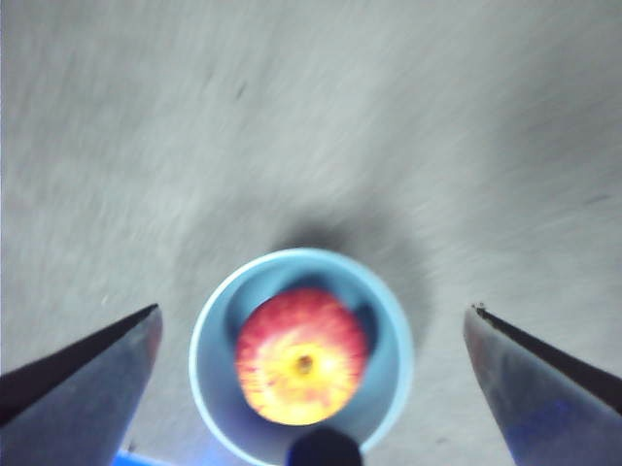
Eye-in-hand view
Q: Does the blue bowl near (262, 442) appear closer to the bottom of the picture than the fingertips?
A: Yes.
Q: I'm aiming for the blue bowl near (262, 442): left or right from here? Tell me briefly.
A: Left.
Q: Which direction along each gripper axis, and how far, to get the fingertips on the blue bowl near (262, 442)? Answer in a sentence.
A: The gripper should go 3.1 cm to the left, 12.7 cm down and 7.2 cm forward.
